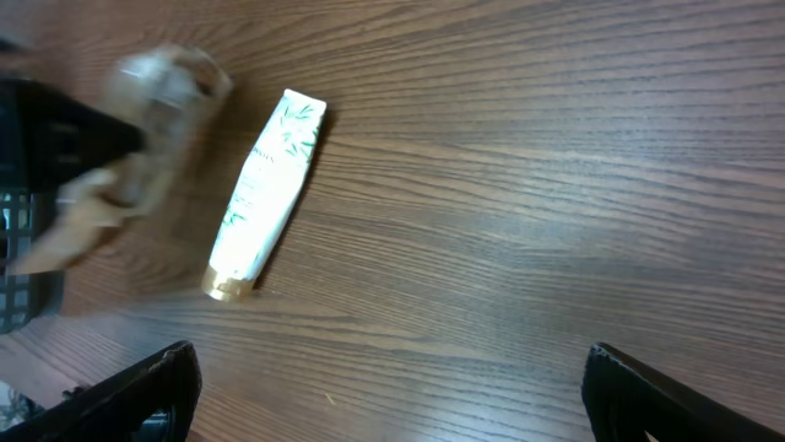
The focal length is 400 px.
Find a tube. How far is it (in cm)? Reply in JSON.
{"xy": [276, 165], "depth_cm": 37.2}
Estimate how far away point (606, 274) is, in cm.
28.2
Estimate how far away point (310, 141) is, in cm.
36.9
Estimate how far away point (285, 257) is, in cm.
40.4
